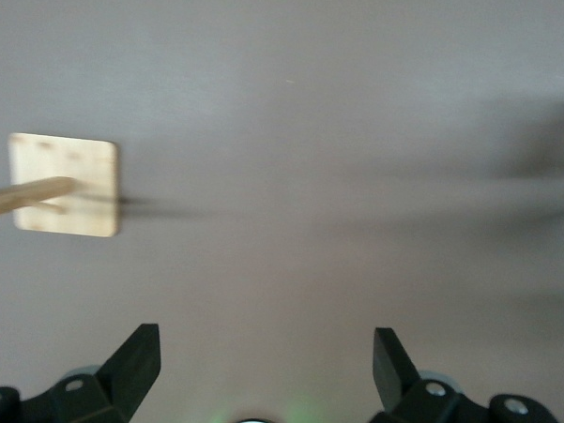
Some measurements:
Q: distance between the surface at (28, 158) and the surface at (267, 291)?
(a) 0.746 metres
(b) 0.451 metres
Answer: b
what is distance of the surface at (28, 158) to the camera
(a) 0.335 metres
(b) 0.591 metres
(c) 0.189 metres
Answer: b
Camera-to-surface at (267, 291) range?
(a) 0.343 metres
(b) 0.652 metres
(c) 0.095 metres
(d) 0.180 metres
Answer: b
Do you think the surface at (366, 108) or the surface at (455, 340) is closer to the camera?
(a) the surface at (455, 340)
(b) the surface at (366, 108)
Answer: b
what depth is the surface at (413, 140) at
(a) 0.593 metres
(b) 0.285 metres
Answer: a
